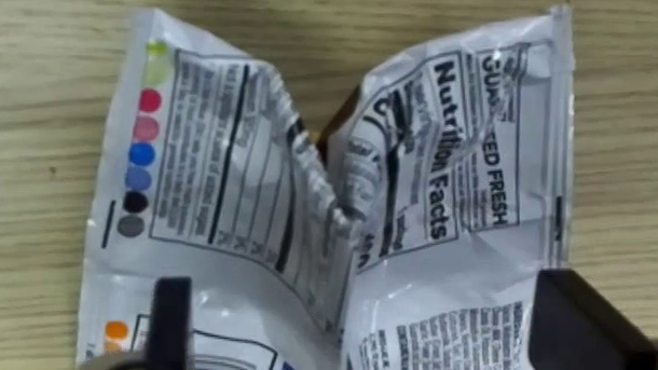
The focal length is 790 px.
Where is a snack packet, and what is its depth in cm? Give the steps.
Pixel: (364, 256)
Endpoints: (87, 226), (567, 226)
Span in pixels = 567 - 87 = 480 px
Physical span: about 11.0 cm
Distance = focal length * physical span / span in pixels = 790 * 11.0 / 480 = 18.1 cm
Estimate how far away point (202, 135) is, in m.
0.17
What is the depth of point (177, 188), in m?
0.18
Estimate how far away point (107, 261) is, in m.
0.19
